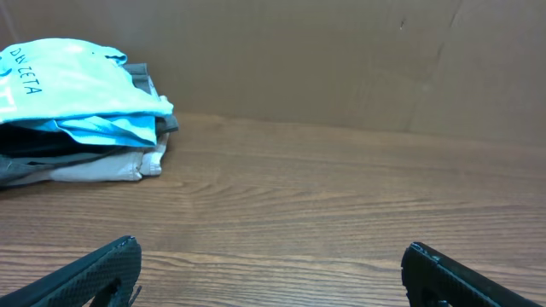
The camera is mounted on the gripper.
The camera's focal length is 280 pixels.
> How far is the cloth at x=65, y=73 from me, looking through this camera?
approximately 13.4 in
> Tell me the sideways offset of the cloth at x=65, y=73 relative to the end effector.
10.3 in left
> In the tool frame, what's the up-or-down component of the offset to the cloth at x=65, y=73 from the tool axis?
0.5 in up
